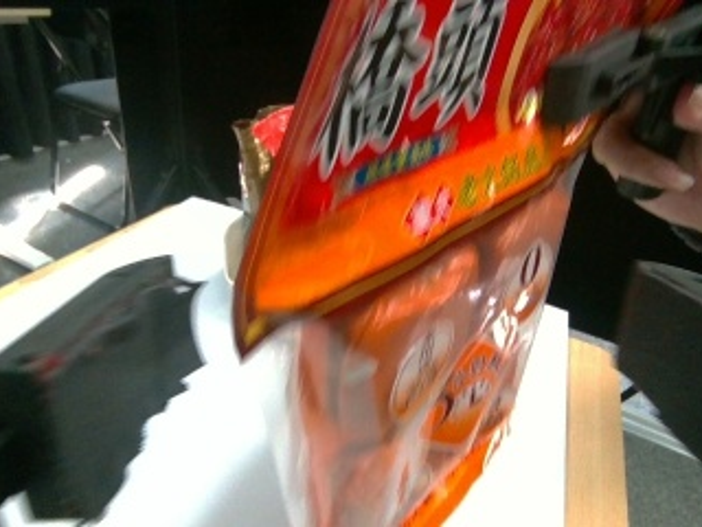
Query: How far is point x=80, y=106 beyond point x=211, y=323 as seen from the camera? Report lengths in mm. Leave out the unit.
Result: 1126
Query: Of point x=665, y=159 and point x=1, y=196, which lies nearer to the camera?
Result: point x=665, y=159
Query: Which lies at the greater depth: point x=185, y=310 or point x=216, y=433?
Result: point x=216, y=433
